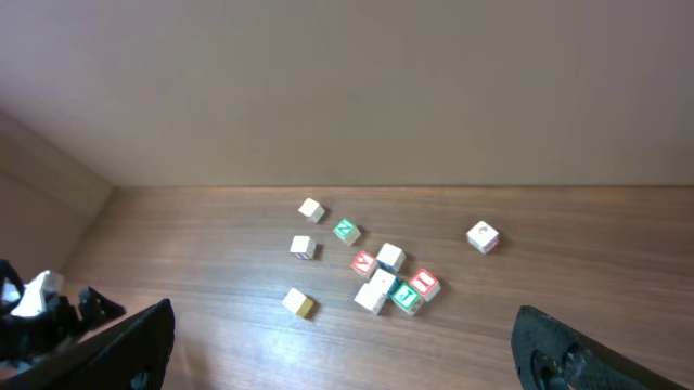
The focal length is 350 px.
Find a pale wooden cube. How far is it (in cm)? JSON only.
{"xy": [483, 236], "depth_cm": 49.9}
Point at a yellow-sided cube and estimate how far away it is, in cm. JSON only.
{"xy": [297, 302], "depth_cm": 54.8}
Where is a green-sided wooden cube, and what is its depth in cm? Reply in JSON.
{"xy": [408, 299], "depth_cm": 48.7}
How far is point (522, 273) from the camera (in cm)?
48.1
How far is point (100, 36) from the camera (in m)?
0.506
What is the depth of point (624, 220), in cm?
47.1
